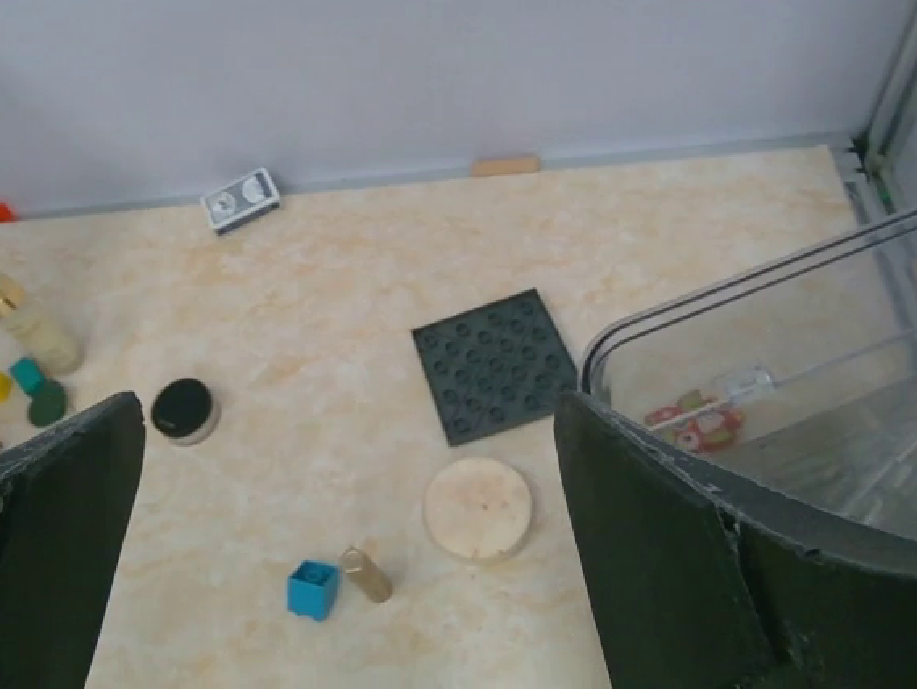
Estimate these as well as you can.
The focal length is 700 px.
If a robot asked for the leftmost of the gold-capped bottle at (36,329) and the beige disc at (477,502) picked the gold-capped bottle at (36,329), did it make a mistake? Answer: no
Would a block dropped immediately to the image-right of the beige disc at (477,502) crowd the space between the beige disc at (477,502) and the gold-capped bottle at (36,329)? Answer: no
